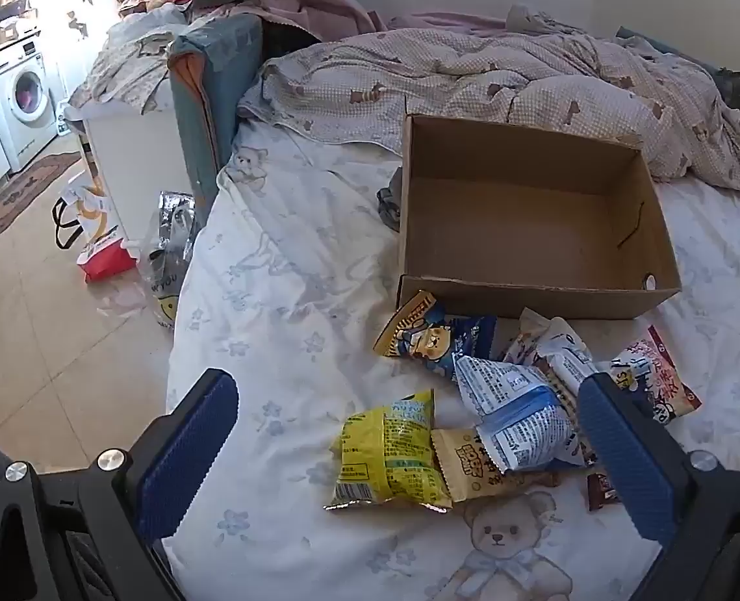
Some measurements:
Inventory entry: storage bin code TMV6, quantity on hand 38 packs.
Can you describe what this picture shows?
Seen from between two dark gripper fingers, a bed with a floral and teddy bear sheet holds an empty cardboard box and several colourful snack packets, with a tiled floor and some bags off to the left.
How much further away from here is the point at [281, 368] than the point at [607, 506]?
10.3 centimeters.
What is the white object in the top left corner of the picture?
It is a front-loading washing machine.
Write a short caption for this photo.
A gripper reaches toward a pile of snack packets beside an open cardboard box on a bed.
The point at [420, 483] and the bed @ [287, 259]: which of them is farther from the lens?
The bed @ [287, 259].
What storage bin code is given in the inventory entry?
TMV6
